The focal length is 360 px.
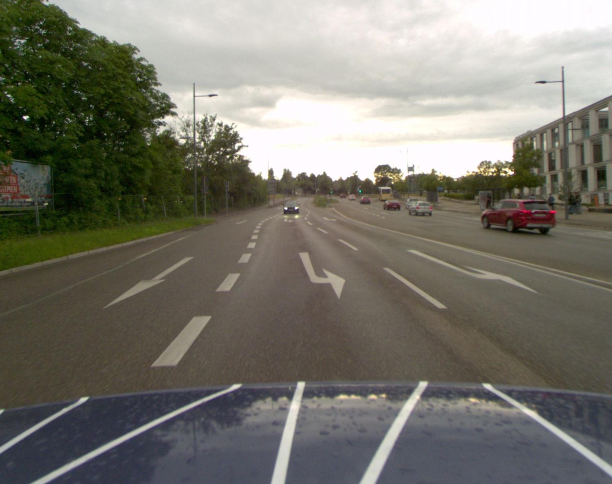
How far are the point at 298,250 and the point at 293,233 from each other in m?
5.85

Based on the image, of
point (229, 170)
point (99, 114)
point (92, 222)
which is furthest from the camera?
point (229, 170)

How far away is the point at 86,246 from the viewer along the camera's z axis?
40.5ft

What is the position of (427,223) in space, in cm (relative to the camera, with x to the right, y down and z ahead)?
(794, -130, 2388)

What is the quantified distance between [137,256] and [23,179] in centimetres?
931

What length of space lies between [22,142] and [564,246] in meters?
23.1

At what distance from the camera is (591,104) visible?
5043 centimetres

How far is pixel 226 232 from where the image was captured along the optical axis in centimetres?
1980

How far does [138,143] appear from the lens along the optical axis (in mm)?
23123

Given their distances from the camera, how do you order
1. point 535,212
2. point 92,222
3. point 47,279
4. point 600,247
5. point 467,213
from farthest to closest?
point 467,213 → point 92,222 → point 535,212 → point 600,247 → point 47,279

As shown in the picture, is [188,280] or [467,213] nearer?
[188,280]

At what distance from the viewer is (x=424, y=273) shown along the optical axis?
8.05 metres

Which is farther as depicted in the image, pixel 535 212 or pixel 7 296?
pixel 535 212

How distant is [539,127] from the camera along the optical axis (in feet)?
219

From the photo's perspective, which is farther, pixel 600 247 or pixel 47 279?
pixel 600 247

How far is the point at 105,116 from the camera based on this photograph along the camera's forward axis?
75.2 feet

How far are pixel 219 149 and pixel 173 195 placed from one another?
45.8ft

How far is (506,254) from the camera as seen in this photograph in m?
10.9

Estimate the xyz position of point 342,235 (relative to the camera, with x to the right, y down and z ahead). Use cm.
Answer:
(158, -33, 1580)

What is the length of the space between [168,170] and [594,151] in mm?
57436

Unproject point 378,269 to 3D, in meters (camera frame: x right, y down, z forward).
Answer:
(1.67, 0.59, 8.47)

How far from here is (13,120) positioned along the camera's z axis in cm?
1772

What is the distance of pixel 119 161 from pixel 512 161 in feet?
105
